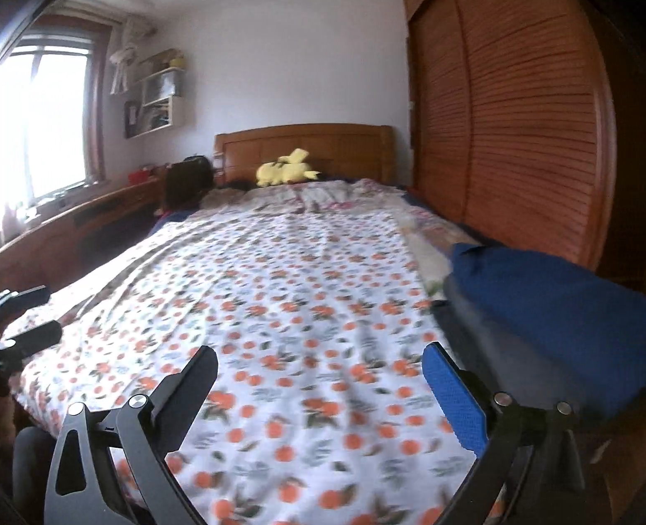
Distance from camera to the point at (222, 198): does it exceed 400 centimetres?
No.
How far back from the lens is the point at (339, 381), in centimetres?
33.5 centimetres.
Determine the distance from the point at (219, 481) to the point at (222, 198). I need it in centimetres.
173.1 centimetres.
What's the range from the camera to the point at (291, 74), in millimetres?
1713 millimetres.
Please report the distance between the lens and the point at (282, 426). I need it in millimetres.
254 millimetres.
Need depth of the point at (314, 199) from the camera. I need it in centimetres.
153.8 centimetres.
